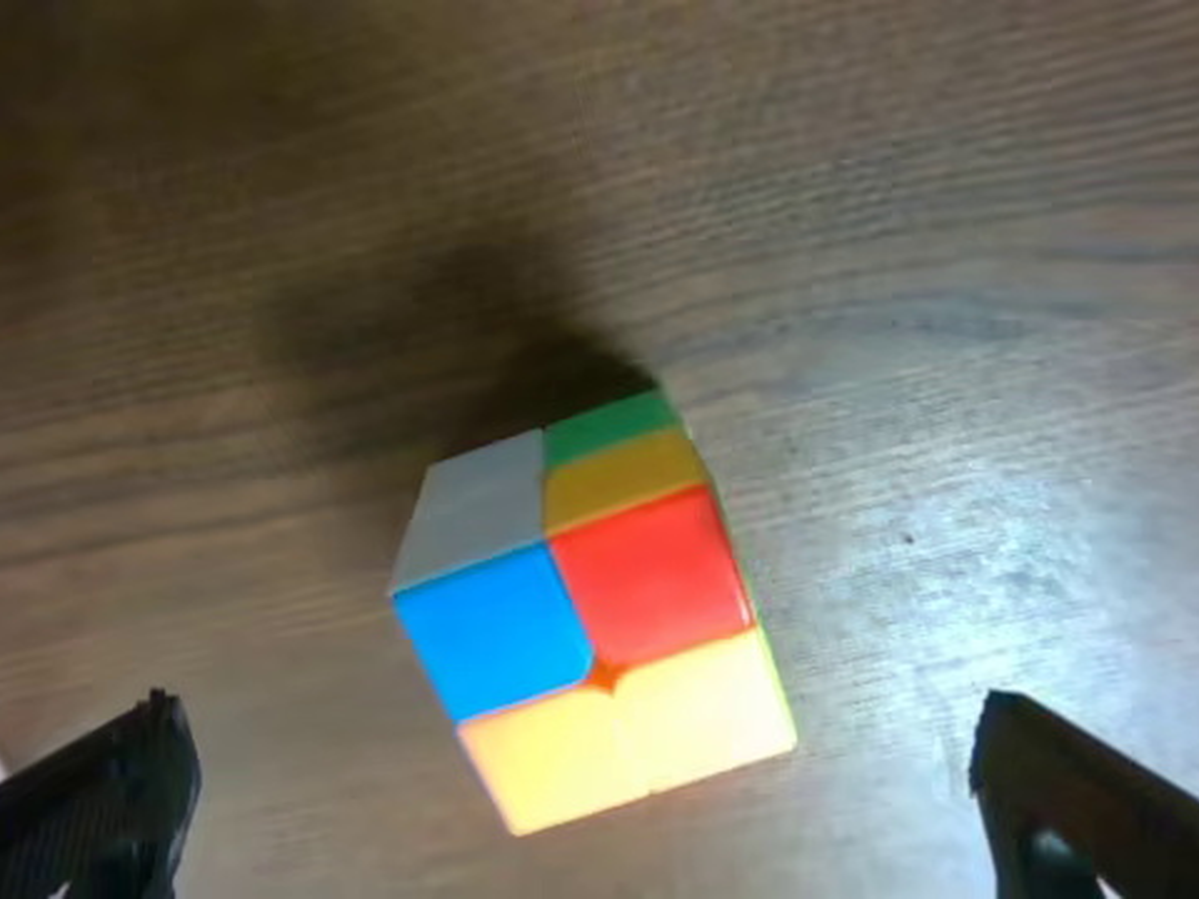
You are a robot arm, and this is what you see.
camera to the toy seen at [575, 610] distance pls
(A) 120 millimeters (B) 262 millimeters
(A) 120 millimeters
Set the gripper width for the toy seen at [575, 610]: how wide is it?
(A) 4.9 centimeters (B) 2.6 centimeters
(A) 4.9 centimeters
